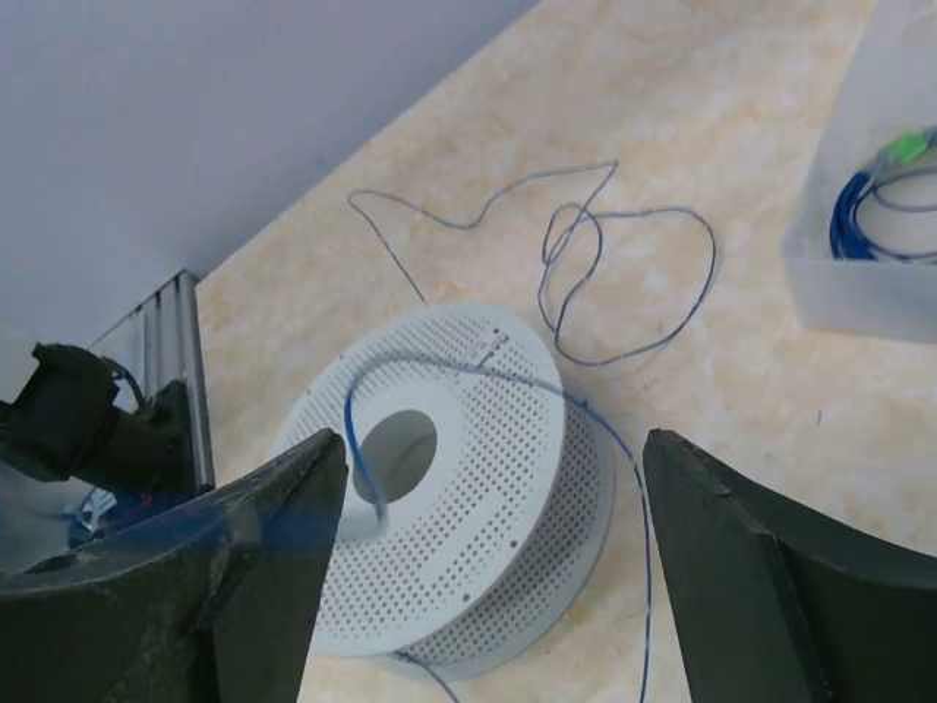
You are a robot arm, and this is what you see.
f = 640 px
lens-to-small white box at pixel (927,81) distance	35.0 cm
the small white box at pixel (927,81) lateral offset from the fingertips	right 23.5 cm
